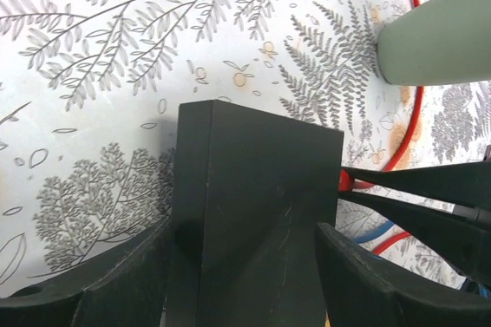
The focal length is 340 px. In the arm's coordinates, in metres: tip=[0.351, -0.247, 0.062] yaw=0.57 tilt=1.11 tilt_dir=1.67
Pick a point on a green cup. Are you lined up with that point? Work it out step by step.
Green cup: pixel (467, 35)
Where the gripper would land if it went straight down: (241, 228)
Error right in the picture: about 0.165 m
Error up in the picture: about 0.128 m
Picture right, in the arm's axes = (cos(yaw), sin(yaw)) = (cos(0.57), sin(0.57)) = (0.842, 0.540)
Picture up, in the arm's axes = (-sin(yaw), cos(yaw)) = (-0.540, 0.842)
Move = error right * picture right + error up * picture up = 0.165 * (0.842, 0.540) + 0.128 * (-0.540, 0.842) = (0.070, 0.197) m
New position = tip + move = (0.351, -0.247) + (0.070, 0.197) = (0.421, -0.050) m
Length of the move = sqrt(0.070^2 + 0.197^2) = 0.209 m
Lined up (within 0.02 m)? 0.209 >= 0.02, so no
